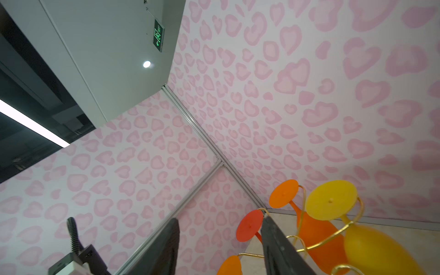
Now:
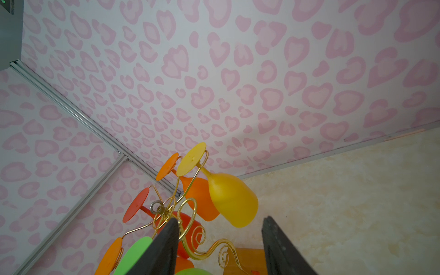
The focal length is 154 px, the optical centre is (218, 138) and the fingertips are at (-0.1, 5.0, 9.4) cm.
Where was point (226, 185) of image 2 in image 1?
[382, 249]
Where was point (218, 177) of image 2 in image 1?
[366, 234]
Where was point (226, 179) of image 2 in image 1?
[381, 241]
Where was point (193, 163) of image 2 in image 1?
[335, 209]
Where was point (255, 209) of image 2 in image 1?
out of view
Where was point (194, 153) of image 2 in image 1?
[332, 194]
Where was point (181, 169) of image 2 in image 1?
[312, 208]
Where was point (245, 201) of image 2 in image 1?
out of view
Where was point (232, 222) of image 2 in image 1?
out of view
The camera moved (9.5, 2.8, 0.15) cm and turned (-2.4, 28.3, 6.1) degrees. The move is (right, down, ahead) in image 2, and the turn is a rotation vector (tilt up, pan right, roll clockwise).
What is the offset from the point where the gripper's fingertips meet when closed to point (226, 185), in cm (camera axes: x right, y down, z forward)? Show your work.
Same point in image 1: (382, 249)
Lens distortion: small
Without the rotation = (382, 249) rotated by (2.4, -28.3, -6.1) degrees = (274, 201)
Parallax in x = 274 - 226 = 48 px
Pixels from centre = 274 - 218 = 56 px
Depth = (focal length × move right - pixels from centre × move ahead) / parallax = (154 × 9.5 - 56 × 0.15) / 48 = (1463 - 8.4) / 48 = 1454.6 / 48 = 30.3 cm
Right of the camera ≈ 1.5 cm
Down from the camera ≈ 8.6 cm
Offset = (right, down, depth) - fingertips = (1.5, 8.6, 30.3) - (-0.1, 5.0, 9.4) = (1.6, 3.6, 20.9) cm
Would closing now pinch that exact spot? no
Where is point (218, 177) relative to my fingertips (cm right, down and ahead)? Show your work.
Same point in image 1: (366, 234)
Lens distortion: small
Without the rotation = (366, 234) rotated by (2.4, -28.3, -6.1) degrees = (265, 194)
Parallax in x = 265 - 218 = 47 px
Pixels from centre = 265 - 218 = 47 px
Depth = (focal length × move right - pixels from centre × move ahead) / parallax = (154 × 9.5 - 47 × 0.15) / 47 = (1463 - 7.05) / 47 = 1455.95 / 47 = 31.0 cm
Right of the camera ≈ -0.1 cm
Down from the camera ≈ 7.3 cm
Offset = (right, down, depth) - fingertips = (-0.1, 7.3, 31.0) - (-0.1, 5.0, 9.4) = (0.0, 2.3, 21.6) cm
Would closing now pinch that exact spot? no
